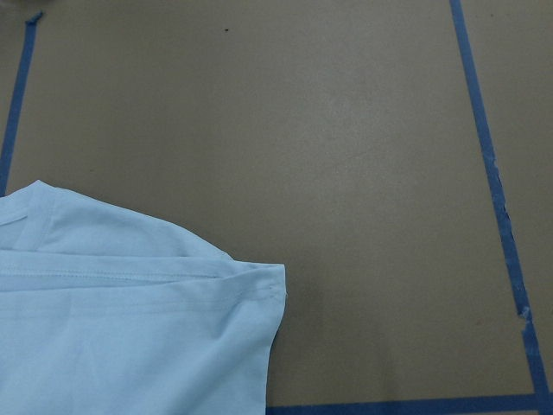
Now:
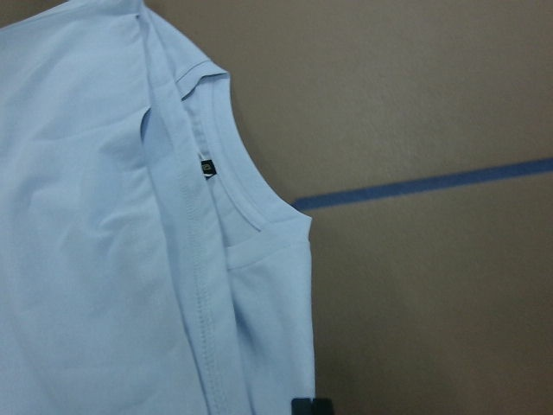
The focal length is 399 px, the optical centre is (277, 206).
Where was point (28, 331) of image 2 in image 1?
out of view
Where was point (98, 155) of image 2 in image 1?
out of view
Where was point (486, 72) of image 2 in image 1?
[374, 282]
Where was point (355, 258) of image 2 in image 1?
out of view
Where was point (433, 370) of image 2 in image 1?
out of view
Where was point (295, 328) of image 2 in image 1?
out of view
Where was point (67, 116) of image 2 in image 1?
out of view
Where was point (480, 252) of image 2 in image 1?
out of view
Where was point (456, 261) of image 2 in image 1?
out of view
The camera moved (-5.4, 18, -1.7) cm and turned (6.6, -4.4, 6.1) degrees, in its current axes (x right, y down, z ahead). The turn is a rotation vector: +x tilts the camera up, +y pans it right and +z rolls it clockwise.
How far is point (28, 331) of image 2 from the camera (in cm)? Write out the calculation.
In image 1: out of view, so can't triangulate
Estimated depth: about 24.0 cm
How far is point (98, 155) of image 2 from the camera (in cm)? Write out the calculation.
In image 1: out of view, so can't triangulate
Estimated depth: about 27.8 cm
